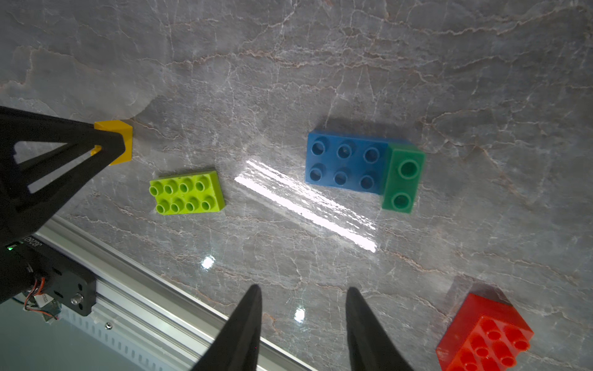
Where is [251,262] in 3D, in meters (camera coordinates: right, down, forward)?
(-0.047, 0.072, 0.196)

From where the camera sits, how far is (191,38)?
148 mm

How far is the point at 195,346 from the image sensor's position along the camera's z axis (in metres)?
0.253

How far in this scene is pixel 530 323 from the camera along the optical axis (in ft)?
0.507

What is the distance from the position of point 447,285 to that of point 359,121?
0.135 m

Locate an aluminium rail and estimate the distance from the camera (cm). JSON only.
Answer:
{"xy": [128, 288], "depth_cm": 24.9}

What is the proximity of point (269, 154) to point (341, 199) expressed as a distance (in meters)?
0.064

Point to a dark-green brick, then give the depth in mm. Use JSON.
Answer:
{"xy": [403, 178], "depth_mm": 107}

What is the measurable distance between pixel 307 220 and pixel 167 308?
211 mm

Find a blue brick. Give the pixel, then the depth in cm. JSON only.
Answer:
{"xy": [344, 165], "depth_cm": 13.0}

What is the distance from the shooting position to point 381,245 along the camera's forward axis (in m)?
0.161

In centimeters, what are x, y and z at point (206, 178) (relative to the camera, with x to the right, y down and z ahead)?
(-7.8, -0.1, 16.9)

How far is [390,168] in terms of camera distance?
0.107 metres

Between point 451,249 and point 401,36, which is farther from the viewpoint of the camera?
point 451,249

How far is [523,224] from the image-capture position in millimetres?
136

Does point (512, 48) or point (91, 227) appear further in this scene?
point (91, 227)

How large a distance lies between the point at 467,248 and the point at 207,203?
197 millimetres

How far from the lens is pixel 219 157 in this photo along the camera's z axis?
171 mm

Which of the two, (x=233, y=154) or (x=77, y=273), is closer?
(x=233, y=154)

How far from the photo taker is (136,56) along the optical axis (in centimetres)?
16.1
